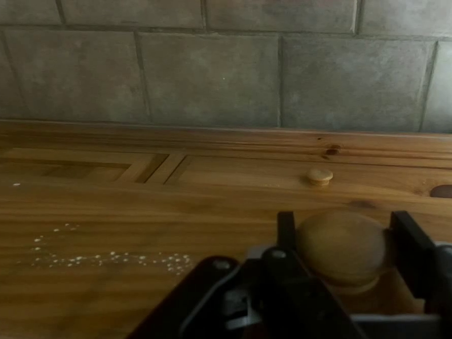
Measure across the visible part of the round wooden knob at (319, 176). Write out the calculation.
Physical size ~ 4.3 cm
Endpoints: (307, 176), (332, 176)
Apparent size = 332 - 307 = 25 px
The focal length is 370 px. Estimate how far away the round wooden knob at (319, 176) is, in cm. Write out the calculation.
Distance from the camera = focal length * physical size / apparent size = 370 * 4.3 / 25 = 63.6 cm
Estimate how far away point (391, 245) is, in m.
0.16
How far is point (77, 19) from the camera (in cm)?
78.2
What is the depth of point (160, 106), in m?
0.85
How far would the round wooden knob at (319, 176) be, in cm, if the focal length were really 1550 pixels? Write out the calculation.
Distance from the camera = focal length * physical size / apparent size = 1550 * 4.3 / 25 = 266.6 cm
